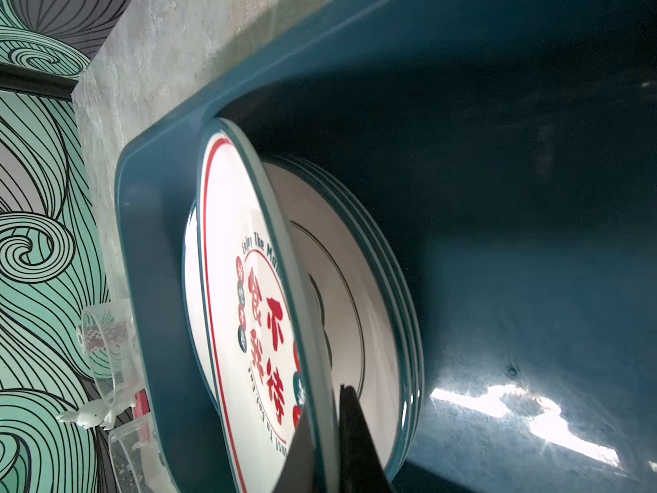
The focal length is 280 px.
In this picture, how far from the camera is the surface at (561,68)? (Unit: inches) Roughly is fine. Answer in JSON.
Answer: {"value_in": 4}
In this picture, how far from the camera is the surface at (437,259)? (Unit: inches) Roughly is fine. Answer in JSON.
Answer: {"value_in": 5}
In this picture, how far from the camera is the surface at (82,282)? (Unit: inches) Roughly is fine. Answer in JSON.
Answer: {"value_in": 21}
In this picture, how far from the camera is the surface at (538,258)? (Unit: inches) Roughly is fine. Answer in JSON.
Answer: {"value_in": 4}
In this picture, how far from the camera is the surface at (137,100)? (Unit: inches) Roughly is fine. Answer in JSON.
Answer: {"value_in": 13}
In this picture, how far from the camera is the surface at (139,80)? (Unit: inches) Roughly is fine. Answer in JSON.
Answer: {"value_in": 12}
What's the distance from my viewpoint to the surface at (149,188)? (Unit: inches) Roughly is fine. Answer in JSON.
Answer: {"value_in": 8}
